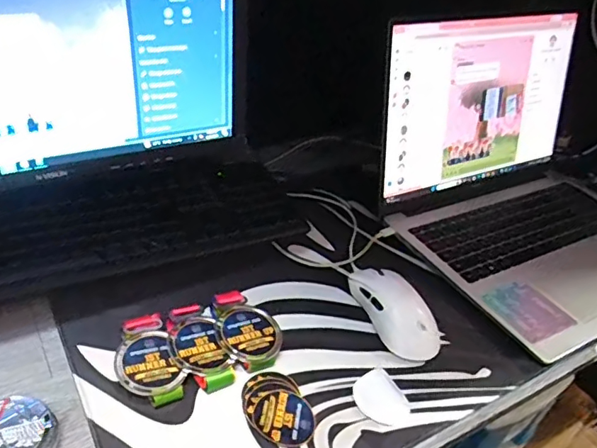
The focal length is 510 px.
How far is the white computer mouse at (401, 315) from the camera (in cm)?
52.8
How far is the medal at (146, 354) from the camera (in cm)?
45.2
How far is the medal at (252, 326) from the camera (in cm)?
48.9
